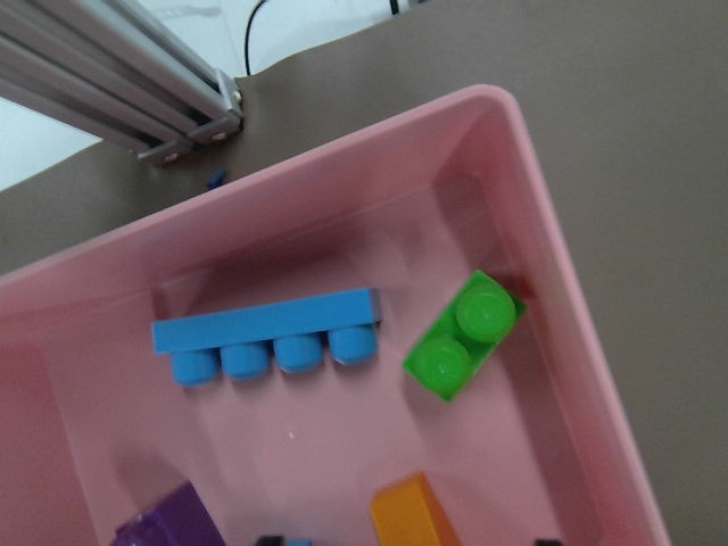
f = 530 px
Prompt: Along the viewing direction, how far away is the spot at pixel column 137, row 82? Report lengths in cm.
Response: Maybe 24.8 cm.

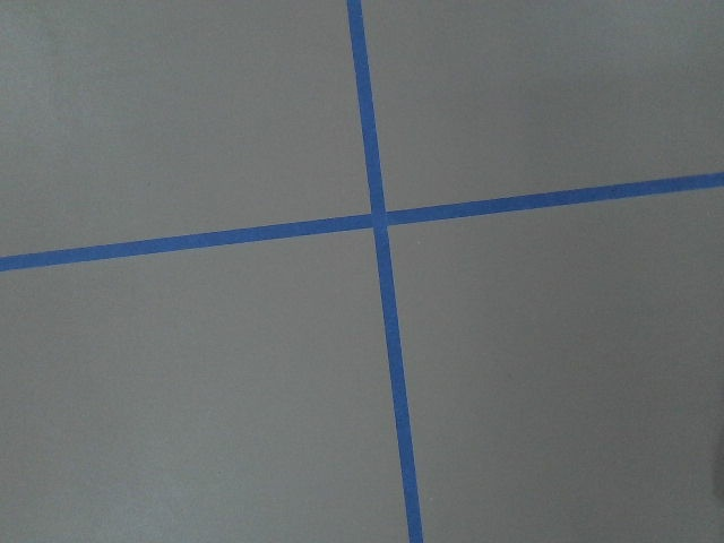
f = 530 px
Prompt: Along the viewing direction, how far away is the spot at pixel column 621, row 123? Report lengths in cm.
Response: Maybe 36.1 cm.

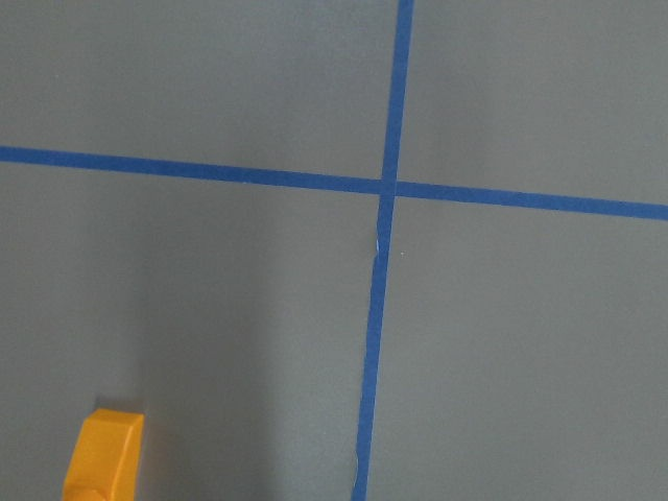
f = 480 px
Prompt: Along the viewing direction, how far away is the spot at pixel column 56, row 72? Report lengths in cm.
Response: Maybe 31.2 cm.

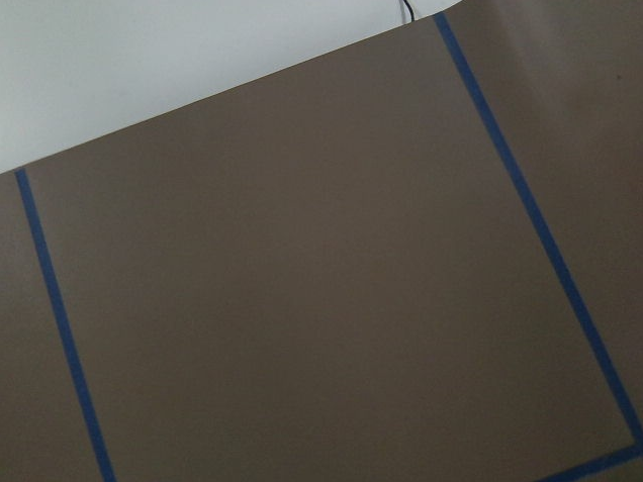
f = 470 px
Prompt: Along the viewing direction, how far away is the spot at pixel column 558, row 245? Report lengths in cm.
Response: Maybe 38.1 cm.

